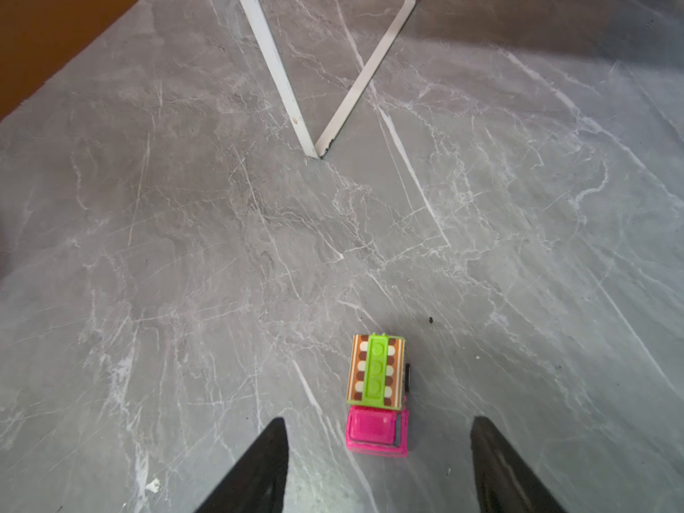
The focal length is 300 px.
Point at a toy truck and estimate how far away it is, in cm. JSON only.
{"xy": [376, 433], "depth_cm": 13.0}
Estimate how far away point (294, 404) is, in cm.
16.7
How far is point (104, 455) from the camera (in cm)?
17.1
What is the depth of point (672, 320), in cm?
15.7
